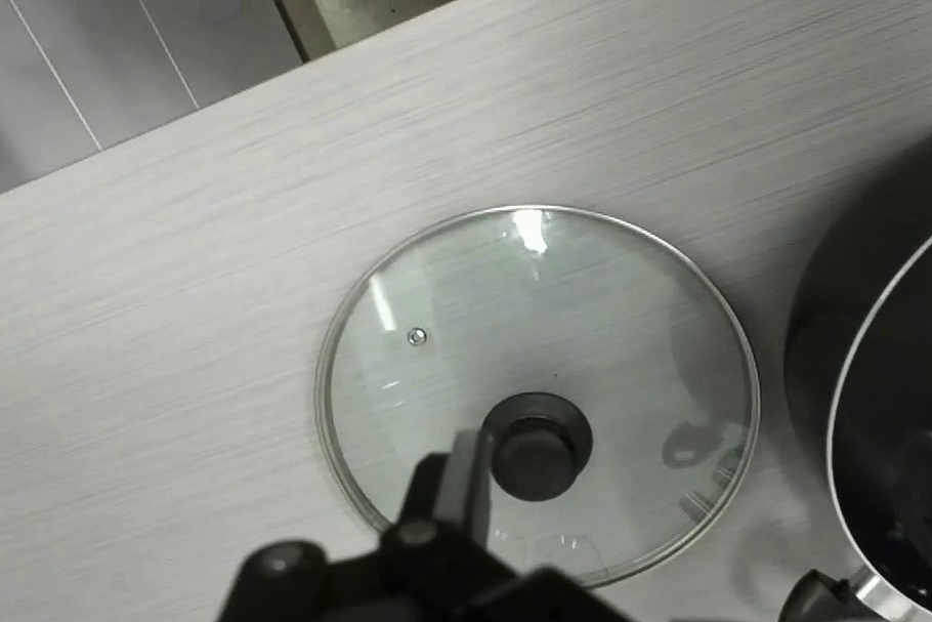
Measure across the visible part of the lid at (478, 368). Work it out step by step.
Physical size ≈ 24.4 cm
Opposite edges: (328, 329), (753, 441)
Size in the image = √((753 − 328)² + (441 − 329)²) = 440 px
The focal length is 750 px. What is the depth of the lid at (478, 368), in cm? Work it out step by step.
Depth = focal length × physical size ÷ size in the image = 750 × 24.4 ÷ 440 = 41.6 cm
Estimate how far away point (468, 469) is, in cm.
13.7
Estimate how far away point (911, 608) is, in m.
0.359
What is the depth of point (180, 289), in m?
0.400
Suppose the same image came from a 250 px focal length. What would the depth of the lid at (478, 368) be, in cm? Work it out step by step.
Depth = focal length × physical size ÷ size in the image = 250 × 24.4 ÷ 440 = 13.9 cm
